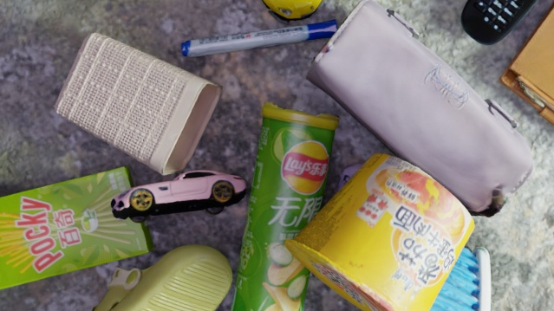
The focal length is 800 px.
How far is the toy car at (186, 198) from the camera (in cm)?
72.5
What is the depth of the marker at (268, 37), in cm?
73.9
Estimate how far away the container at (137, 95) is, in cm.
70.9
